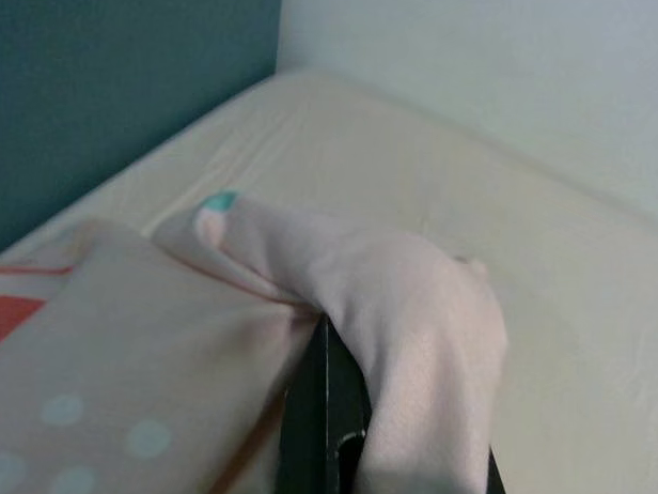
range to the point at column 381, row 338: 8 centimetres
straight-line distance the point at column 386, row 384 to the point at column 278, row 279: 5 centimetres
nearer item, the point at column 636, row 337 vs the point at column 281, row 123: the point at column 636, row 337
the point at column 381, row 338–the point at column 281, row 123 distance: 60 centimetres
